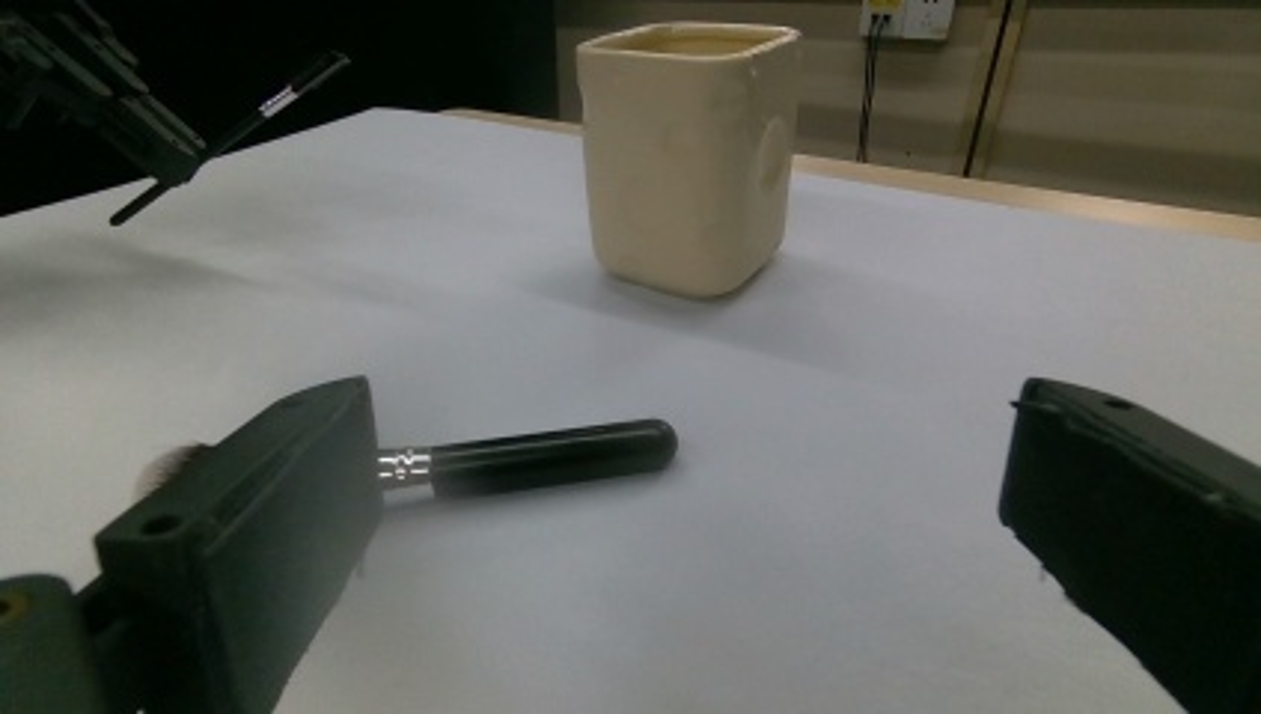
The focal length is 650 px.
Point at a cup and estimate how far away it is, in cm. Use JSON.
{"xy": [691, 153], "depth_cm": 26.1}
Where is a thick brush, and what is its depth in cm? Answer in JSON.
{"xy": [539, 453], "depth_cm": 20.7}
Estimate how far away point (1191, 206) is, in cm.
120.4
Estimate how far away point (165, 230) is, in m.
0.418
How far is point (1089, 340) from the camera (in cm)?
26.4
